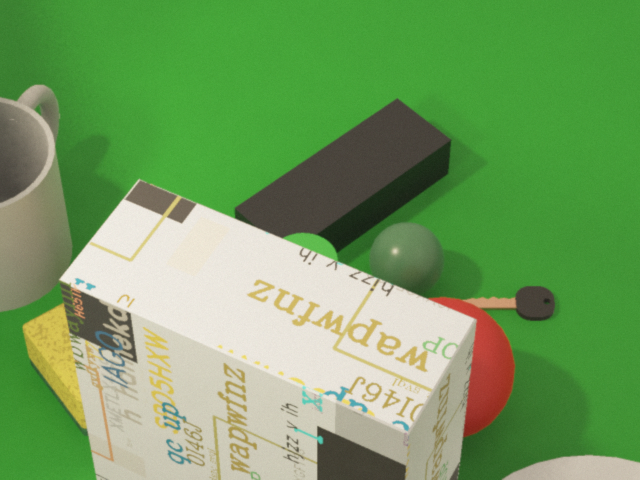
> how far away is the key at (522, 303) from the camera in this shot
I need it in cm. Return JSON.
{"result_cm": 91.6}
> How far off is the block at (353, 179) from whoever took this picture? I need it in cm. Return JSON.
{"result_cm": 93.8}
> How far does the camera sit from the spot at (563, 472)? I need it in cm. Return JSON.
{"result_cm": 83.4}
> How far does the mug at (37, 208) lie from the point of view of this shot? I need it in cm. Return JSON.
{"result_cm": 87.6}
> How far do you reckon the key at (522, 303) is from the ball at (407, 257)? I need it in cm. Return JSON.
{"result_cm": 7.0}
